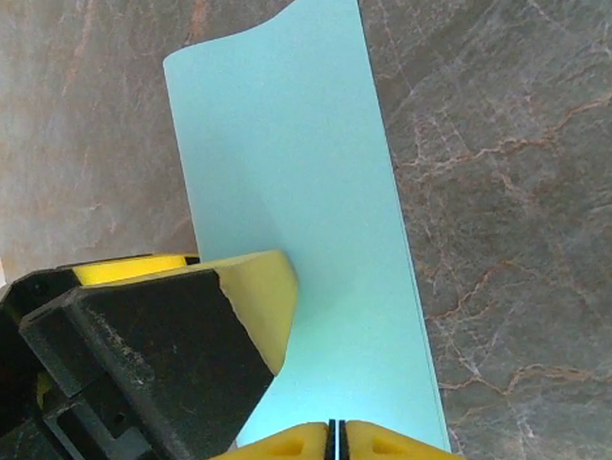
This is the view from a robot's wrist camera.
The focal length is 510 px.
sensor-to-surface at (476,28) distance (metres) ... 0.118
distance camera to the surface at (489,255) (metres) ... 0.123
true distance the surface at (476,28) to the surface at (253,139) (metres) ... 0.094
